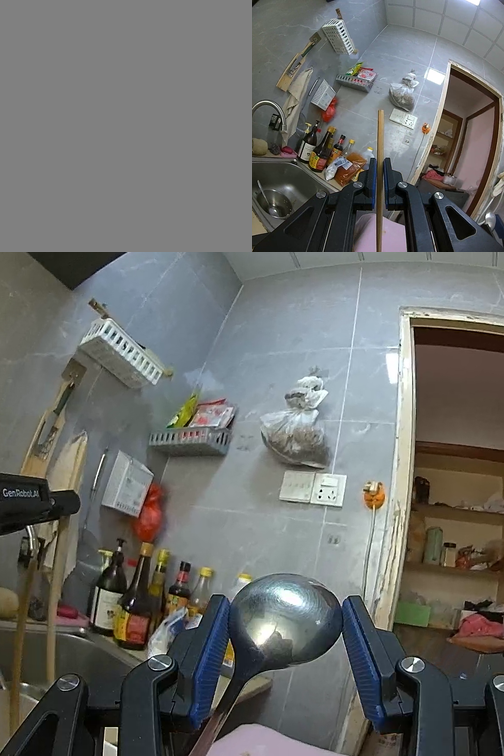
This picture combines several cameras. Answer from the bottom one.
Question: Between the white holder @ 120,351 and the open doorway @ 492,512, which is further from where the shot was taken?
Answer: open doorway

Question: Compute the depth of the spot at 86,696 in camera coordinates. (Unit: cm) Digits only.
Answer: 6.4

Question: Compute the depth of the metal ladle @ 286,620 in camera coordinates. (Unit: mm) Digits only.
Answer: 106

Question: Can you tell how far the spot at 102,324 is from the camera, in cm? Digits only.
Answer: 65.9

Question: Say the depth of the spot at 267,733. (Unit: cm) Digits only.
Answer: 38.6

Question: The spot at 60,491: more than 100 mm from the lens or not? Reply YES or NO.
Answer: YES

